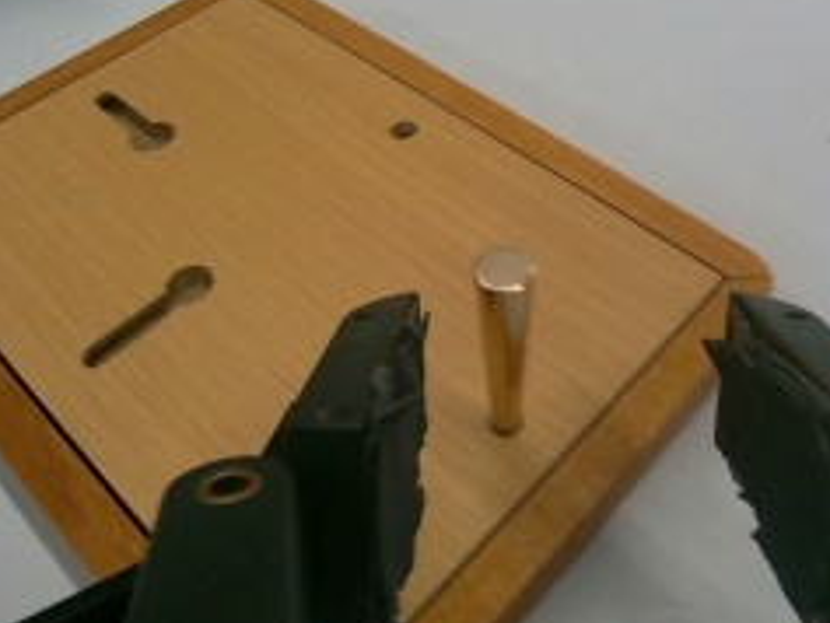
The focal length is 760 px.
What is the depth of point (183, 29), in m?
0.211
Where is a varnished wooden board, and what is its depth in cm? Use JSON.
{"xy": [22, 225], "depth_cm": 17.5}
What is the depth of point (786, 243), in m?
0.179
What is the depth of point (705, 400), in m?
0.154
